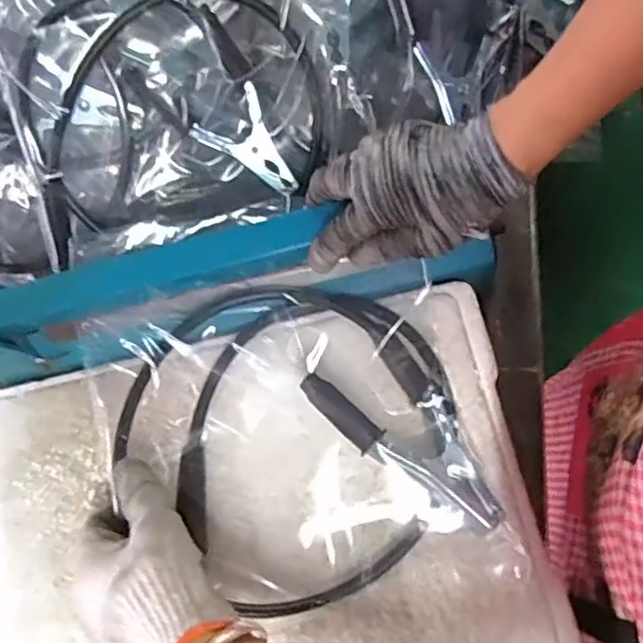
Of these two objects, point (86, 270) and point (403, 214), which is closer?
point (403, 214)

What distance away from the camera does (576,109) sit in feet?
1.137

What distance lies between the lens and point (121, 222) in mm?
535

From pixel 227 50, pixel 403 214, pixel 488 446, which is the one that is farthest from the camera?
pixel 227 50

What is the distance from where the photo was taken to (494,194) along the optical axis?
399 millimetres

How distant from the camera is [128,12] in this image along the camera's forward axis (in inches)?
18.81

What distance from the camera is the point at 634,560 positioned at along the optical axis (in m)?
0.351

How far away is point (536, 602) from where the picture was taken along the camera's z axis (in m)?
0.423

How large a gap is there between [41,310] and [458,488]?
0.305 metres

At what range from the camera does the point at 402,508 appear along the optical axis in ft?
1.448

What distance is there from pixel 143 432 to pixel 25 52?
28.7 cm

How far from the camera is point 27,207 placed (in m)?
0.538

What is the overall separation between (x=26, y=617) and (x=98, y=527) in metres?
0.095

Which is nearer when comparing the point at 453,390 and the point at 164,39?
the point at 453,390

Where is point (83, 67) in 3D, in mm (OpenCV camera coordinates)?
(-179, -191, 495)

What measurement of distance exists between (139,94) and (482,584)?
42.8 centimetres

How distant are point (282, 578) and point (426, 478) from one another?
11.9cm

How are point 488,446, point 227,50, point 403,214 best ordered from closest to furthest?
1. point 403,214
2. point 488,446
3. point 227,50

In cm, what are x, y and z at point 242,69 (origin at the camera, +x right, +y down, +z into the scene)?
(-6.0, -19.2, 50.2)

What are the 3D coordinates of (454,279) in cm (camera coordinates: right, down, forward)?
(10.0, -3.2, 49.4)

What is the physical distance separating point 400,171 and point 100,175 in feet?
0.877

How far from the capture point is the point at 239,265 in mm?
469

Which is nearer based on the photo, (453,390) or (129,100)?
(453,390)
